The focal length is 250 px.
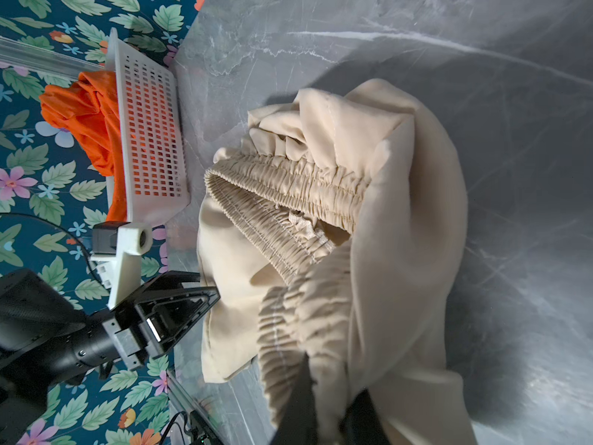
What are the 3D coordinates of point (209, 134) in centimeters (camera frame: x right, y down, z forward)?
(-14.6, -14.3, 44.7)

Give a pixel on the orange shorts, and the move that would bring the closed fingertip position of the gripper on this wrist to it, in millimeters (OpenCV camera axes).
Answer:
[83,115], offset (-399, -234, 411)

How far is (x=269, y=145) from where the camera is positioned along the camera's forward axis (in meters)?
0.242

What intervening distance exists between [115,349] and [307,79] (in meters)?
0.339

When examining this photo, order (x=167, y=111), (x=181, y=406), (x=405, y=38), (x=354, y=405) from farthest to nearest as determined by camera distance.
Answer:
(x=181, y=406) > (x=167, y=111) > (x=405, y=38) > (x=354, y=405)

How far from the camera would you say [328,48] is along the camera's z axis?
0.224 metres

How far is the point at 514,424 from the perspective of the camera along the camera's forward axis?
13.2cm

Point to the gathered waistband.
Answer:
(302, 309)

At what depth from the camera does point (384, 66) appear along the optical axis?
0.596 ft

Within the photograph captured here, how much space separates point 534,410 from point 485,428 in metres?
0.033

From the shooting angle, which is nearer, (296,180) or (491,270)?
(491,270)

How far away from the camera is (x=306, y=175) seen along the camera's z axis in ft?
0.658

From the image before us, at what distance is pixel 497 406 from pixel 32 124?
0.914 m

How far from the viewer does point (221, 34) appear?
1.290ft

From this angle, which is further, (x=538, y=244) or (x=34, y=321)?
(x=34, y=321)

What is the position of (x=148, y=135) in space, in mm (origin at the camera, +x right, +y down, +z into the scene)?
(-266, -150, 488)

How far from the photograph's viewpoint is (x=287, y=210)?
0.767ft

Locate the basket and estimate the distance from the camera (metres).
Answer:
[151,134], 0.495 metres

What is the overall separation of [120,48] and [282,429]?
0.614 meters

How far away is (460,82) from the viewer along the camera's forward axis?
142 millimetres
